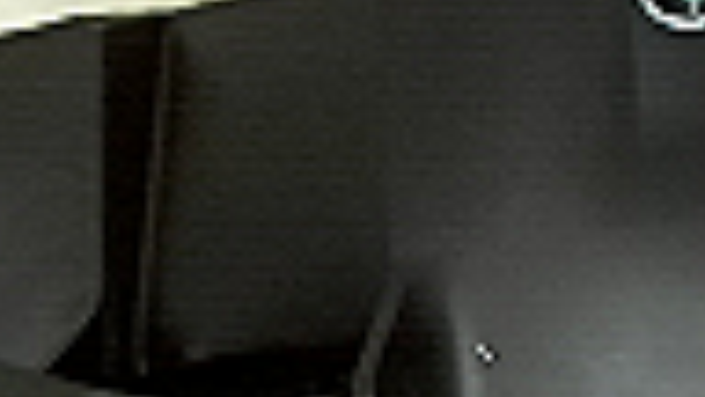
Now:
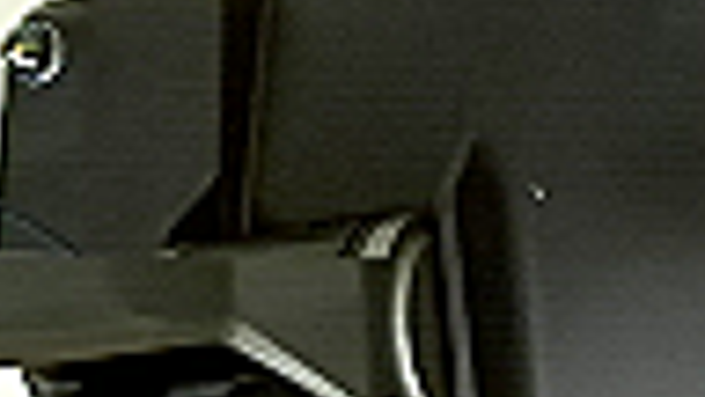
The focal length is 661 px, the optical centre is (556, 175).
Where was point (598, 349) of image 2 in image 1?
out of view
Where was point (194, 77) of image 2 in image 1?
[71, 168]
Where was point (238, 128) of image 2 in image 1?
[128, 231]
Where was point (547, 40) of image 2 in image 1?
[495, 154]
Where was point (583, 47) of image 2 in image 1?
[541, 165]
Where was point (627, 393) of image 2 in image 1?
out of view
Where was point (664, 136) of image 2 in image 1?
[641, 284]
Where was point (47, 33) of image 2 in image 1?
out of view
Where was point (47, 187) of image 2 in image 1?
out of view
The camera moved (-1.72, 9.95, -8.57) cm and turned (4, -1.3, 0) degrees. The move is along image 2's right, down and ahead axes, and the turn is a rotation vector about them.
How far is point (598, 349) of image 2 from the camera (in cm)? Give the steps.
In image 1: out of view, so can't triangulate
Depth ≈ 38.7 cm
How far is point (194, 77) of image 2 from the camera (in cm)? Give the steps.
In image 1: (71, 168)
Lens distortion: small
Without the rotation = (71, 168) rotated by (-4, 1.3, 0) degrees = (93, 214)
Parallax in y = 214 − 77 = 137 px
Pixels from centre = 214 − 175 = 39 px
Depth = (focal length × move down − pixels from centre × move ahead) ÷ parallax = (661 × 9.95 − 39 × (-8.57)) ÷ 137 = (6576.95 − (-334.23)) ÷ 137 = 6911.18 ÷ 137 = 50.4 cm
